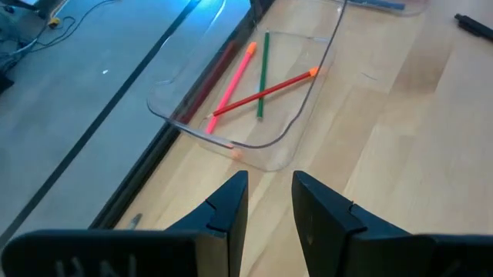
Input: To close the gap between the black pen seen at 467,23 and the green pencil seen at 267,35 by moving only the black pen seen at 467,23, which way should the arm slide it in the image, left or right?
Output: Left
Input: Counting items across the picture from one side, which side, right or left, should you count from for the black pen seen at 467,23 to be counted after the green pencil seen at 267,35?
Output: Left
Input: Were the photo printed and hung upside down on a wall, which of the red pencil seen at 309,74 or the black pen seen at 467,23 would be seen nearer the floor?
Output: The black pen
